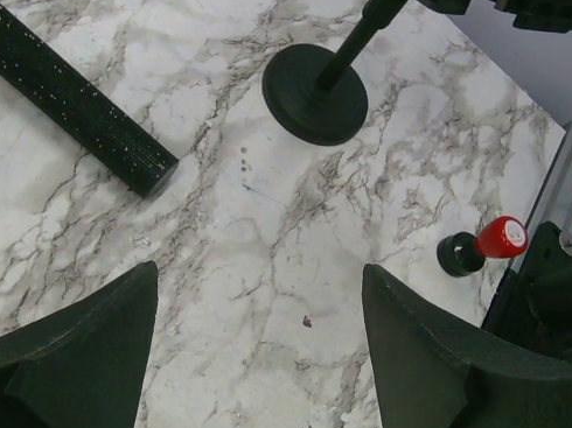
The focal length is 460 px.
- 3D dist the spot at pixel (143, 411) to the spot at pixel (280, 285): 5.3 inches.
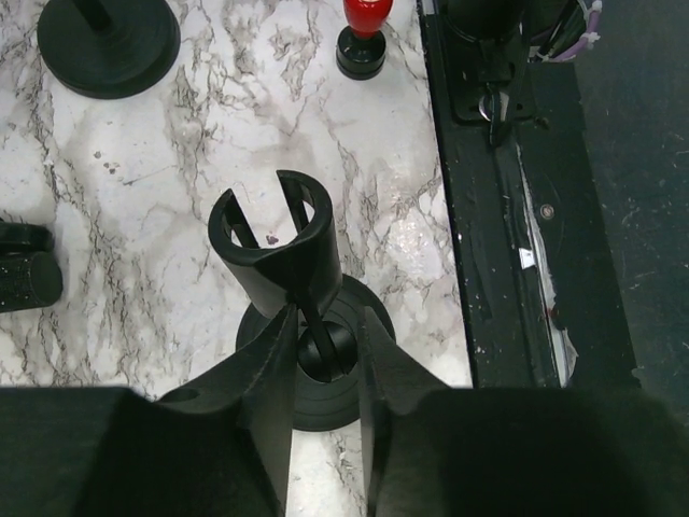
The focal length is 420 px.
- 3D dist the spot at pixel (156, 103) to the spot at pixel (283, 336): 12.1 inches.
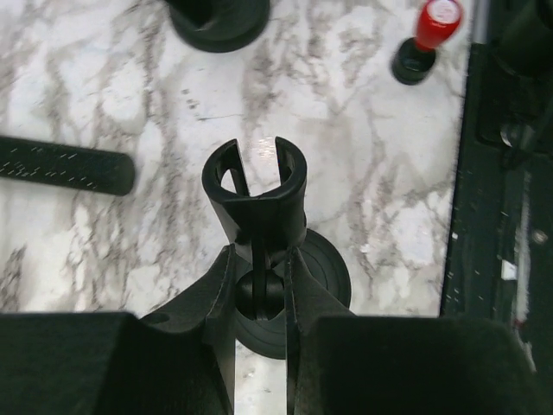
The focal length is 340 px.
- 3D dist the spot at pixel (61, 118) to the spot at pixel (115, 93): 2.3 inches.
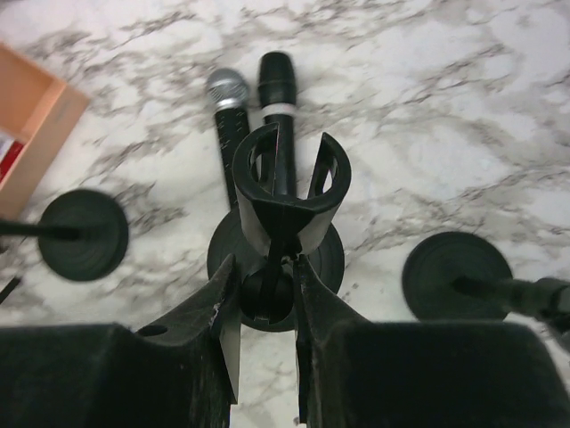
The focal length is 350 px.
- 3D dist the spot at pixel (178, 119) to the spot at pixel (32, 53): 9.2 inches.
